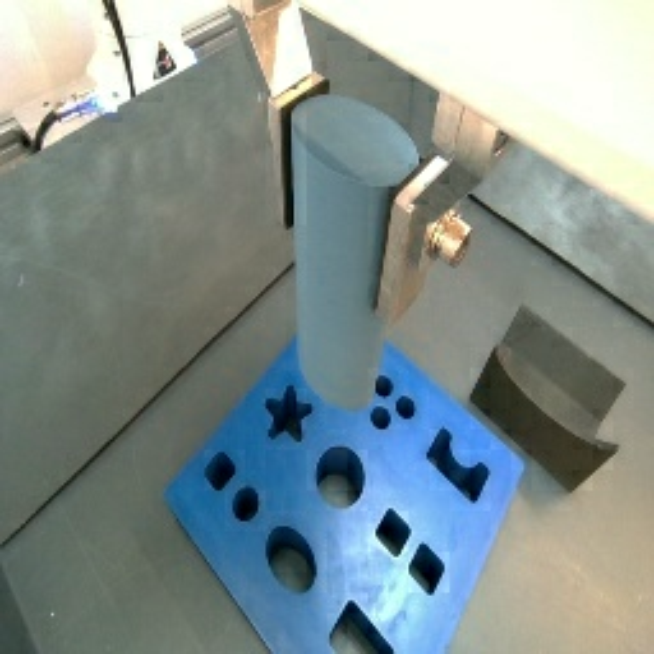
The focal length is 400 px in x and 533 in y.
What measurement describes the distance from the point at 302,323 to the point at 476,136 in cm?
9.2

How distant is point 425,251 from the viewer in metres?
0.128

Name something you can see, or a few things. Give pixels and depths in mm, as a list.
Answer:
- grey-blue oval peg (343, 246): 137 mm

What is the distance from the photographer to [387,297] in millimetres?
140

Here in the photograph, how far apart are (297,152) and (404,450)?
0.276m

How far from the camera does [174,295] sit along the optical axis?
439mm

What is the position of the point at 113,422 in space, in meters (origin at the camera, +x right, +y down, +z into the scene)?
(-0.212, 0.072, 0.410)

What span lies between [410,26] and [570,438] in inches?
15.10

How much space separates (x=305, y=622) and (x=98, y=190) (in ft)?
1.136

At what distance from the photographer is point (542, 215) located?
1.863 ft

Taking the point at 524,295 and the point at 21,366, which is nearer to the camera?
the point at 21,366

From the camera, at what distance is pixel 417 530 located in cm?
33.2

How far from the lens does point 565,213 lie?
0.557m

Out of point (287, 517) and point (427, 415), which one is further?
point (427, 415)

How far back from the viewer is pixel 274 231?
0.512 metres

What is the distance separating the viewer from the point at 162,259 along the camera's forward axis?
1.407ft

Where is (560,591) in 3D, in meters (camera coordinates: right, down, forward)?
(0.218, 0.178, 0.358)

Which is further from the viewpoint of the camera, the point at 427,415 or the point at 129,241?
the point at 129,241
